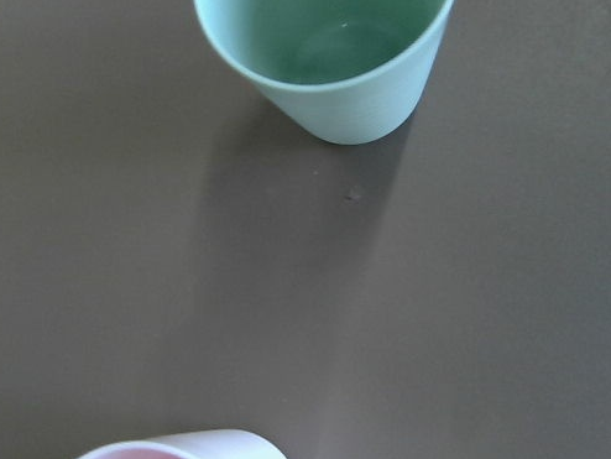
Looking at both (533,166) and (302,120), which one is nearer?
(302,120)

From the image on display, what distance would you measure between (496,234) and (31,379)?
20.9 centimetres

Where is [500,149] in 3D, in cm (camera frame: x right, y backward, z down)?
(7.5, -22.6, -3.1)

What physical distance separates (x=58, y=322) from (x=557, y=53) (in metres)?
0.237

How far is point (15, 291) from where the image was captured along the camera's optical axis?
259 millimetres

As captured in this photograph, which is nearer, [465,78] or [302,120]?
[302,120]

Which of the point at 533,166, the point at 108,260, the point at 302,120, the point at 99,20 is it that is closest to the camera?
the point at 302,120

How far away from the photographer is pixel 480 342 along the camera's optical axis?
21.6 centimetres

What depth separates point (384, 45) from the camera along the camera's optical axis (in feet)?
0.794

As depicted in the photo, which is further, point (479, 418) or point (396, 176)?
point (396, 176)

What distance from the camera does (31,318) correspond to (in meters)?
0.256

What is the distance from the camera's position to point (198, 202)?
248mm

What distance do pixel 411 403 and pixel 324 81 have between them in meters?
0.136

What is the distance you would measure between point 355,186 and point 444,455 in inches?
4.30

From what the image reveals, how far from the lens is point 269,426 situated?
22.6 cm

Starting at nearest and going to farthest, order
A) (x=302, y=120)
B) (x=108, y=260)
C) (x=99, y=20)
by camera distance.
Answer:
(x=302, y=120)
(x=108, y=260)
(x=99, y=20)

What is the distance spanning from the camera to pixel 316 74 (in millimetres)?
246

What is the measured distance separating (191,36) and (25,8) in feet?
0.305

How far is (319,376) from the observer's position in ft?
0.740

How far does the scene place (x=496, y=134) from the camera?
8.96 inches

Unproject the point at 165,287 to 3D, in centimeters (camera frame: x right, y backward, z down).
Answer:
(-6.1, -24.5, 2.5)

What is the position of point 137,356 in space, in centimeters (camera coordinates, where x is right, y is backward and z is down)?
(-7.2, -24.2, 5.5)

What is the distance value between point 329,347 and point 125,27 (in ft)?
0.576
